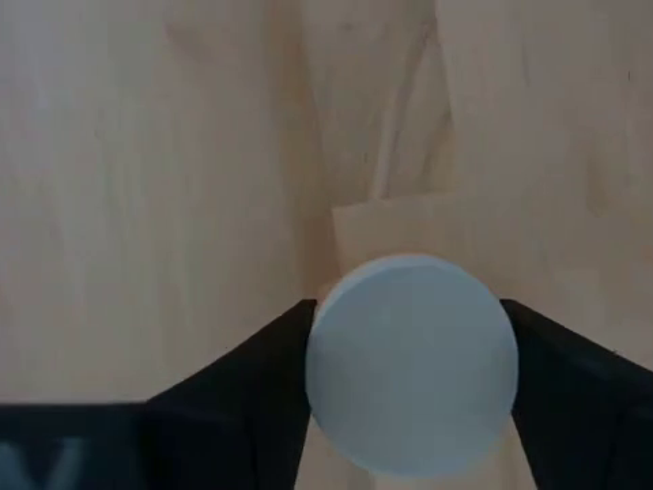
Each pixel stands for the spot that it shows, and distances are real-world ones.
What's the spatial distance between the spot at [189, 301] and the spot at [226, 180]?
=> 4.4 cm
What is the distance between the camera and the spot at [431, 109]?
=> 15.2 cm
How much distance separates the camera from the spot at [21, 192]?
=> 16.1 cm
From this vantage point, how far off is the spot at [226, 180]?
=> 15.7 cm
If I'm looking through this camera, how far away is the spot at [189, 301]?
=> 15.9 cm
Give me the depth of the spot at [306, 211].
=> 15.6 cm
